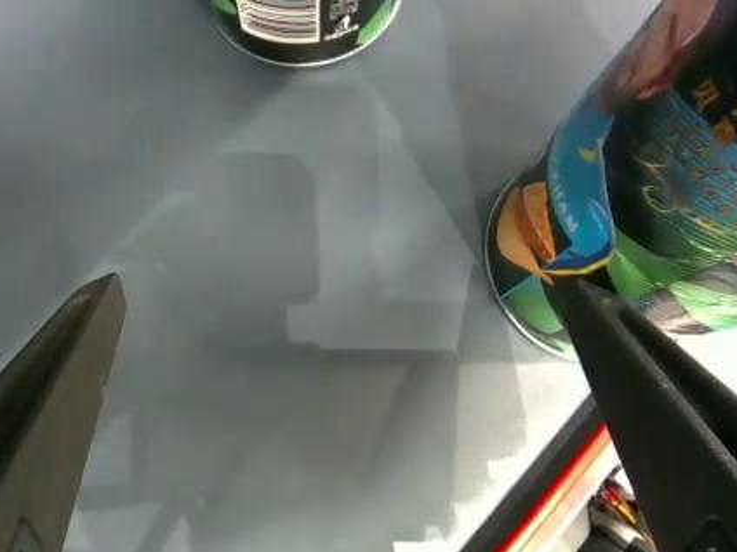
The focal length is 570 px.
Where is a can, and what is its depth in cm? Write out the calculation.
Position in the image: (299, 33)
Edge pixels: (223, 33), (381, 33)
Size in pixels = 381 − 223 = 158 px
True size ≈ 5.1 cm
Distance from the camera = focal length × true size / size in pixels = 570 × 5.1 / 158 = 18.4 cm
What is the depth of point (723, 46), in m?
0.081
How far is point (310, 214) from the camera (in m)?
0.180
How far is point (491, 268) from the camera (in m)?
0.170
